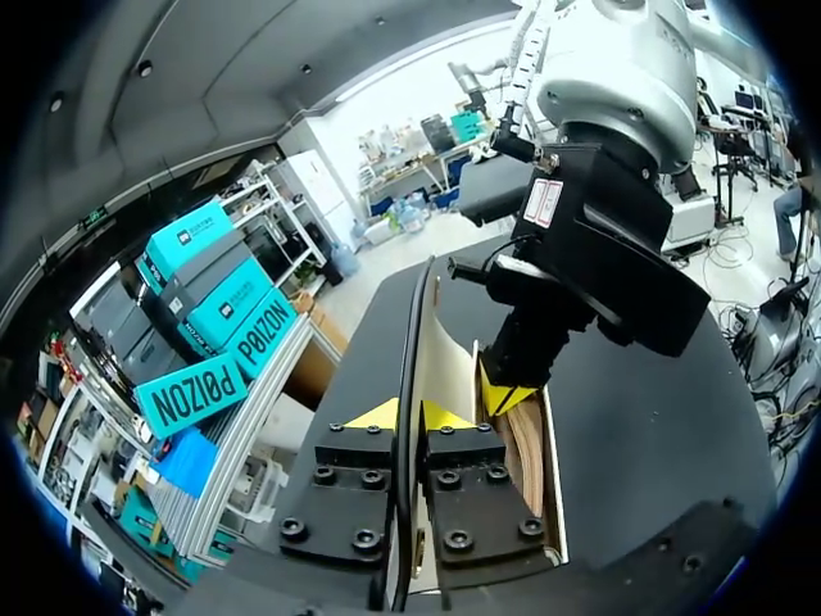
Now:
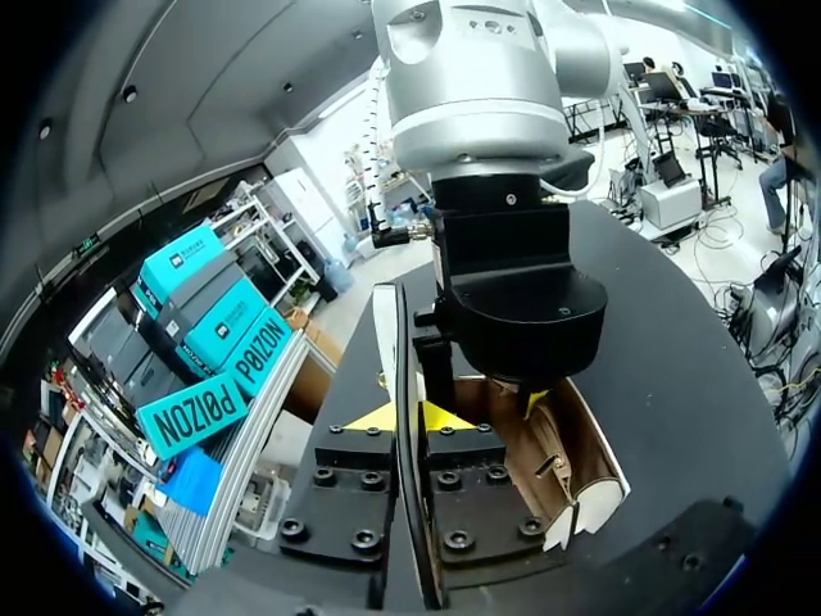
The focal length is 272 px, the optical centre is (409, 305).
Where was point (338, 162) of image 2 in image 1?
[352, 146]
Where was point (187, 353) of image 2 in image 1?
[190, 331]
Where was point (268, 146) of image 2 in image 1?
[283, 127]
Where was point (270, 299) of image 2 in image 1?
[275, 280]
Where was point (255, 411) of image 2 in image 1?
[255, 393]
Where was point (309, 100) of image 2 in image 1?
[327, 83]
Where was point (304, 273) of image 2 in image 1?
[311, 256]
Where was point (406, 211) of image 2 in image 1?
[417, 200]
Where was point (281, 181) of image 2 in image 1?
[294, 162]
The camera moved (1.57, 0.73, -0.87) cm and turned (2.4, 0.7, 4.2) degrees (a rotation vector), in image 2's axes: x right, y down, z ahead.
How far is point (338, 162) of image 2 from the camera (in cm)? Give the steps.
Match in image 1: (352, 146)
Lens distortion: too large to triangulate
Estimated depth ~ 461.6 cm
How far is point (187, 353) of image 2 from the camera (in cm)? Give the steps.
Match in image 1: (190, 331)
Lens distortion: too large to triangulate
Estimated depth ~ 70.5 cm
